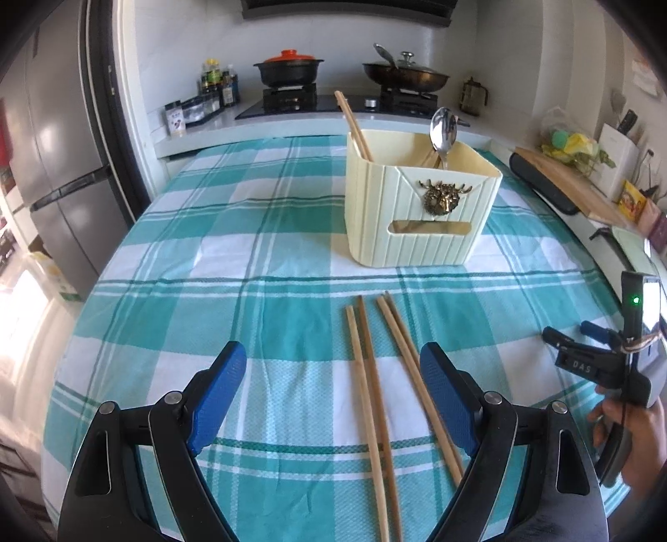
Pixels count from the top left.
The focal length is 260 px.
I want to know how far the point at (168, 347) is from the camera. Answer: 21.7 centimeters.
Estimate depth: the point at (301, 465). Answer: 15.4 centimeters.
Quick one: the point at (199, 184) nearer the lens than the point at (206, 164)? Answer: Yes.
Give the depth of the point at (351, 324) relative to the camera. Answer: 24.1 centimeters.
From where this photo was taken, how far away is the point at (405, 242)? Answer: 26.5 centimeters.
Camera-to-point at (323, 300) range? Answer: 26.2 centimeters.
